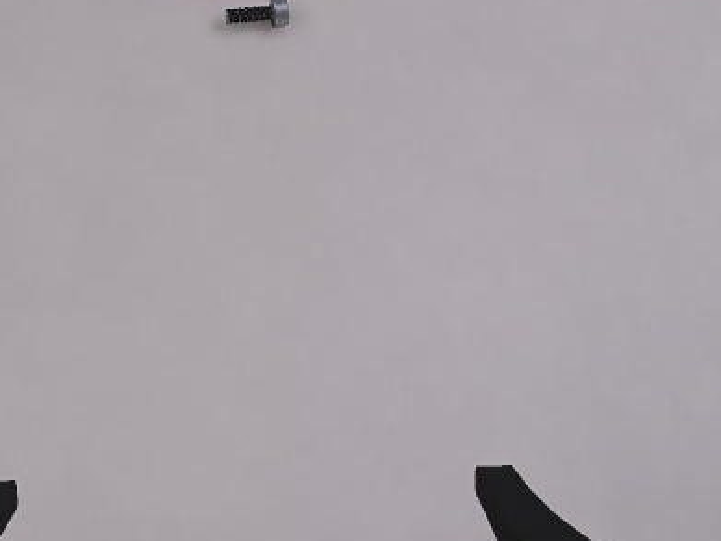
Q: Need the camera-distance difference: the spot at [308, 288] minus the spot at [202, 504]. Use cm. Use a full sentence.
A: In this image, the spot at [308, 288] is behind the spot at [202, 504] by roughly 4.5 cm.
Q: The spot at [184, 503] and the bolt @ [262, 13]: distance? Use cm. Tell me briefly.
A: Straight-line distance, the spot at [184, 503] to the bolt @ [262, 13]: 23.9 cm.
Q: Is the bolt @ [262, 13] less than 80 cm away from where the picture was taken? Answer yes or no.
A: yes
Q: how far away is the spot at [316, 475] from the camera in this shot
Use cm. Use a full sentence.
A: Seen from the camera, the spot at [316, 475] lies at a depth of 29.3 cm.
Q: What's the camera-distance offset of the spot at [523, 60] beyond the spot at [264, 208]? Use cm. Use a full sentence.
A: The difference in camera distance, the spot at [523, 60] minus the spot at [264, 208], is 6.9 cm.
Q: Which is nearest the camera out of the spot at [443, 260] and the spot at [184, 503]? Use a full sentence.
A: For the spot at [443, 260] versus the spot at [184, 503], closer to the camera is the spot at [184, 503].
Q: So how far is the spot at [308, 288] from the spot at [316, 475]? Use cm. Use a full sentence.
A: Going straight from the spot at [308, 288] to the spot at [316, 475] covers 7.8 cm.
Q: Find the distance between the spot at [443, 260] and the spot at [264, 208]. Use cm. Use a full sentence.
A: Going straight from the spot at [443, 260] to the spot at [264, 208] covers 8.6 cm.
